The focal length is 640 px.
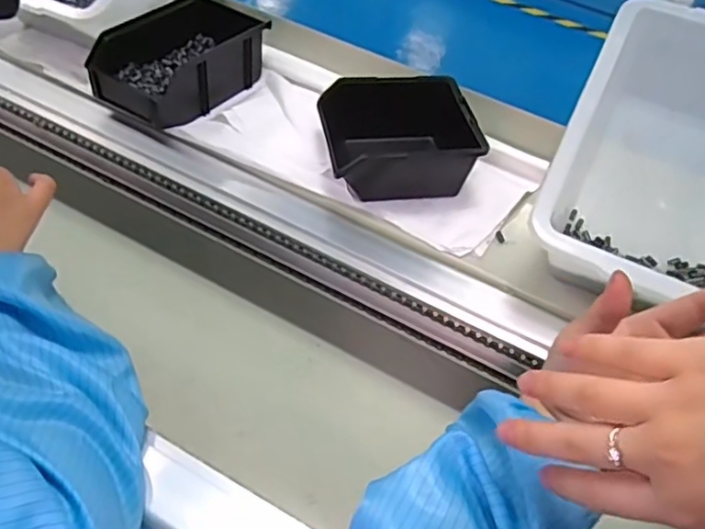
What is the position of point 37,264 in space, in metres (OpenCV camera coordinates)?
(-0.212, 0.000, 0.440)

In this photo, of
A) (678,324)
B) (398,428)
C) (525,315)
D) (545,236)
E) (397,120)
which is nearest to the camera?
(678,324)

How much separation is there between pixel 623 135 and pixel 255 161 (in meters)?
0.358

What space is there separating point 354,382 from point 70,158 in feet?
1.186

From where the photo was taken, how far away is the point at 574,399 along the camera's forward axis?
0.876 ft

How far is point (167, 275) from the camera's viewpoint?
0.646 m

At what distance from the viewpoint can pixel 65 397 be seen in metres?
0.357

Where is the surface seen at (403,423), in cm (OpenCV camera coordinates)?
(4.6, 14.4, 57.9)

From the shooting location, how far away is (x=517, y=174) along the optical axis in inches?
24.34

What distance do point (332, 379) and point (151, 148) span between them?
0.909ft

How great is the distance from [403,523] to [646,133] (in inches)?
19.01

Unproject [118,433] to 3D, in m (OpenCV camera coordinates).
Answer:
(-0.135, 0.097, 0.377)

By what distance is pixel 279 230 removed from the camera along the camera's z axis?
558mm

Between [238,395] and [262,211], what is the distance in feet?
0.539

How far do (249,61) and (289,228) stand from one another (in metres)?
0.219

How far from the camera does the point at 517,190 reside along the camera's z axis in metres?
0.600

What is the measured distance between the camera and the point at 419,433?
576 mm

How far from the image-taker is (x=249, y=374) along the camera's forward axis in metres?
0.589

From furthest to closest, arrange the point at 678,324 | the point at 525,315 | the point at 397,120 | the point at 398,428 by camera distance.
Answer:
the point at 397,120
the point at 398,428
the point at 525,315
the point at 678,324

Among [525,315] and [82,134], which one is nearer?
[525,315]

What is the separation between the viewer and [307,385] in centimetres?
58.7

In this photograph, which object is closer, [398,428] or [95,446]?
[95,446]

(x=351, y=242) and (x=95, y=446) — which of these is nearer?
(x=95, y=446)
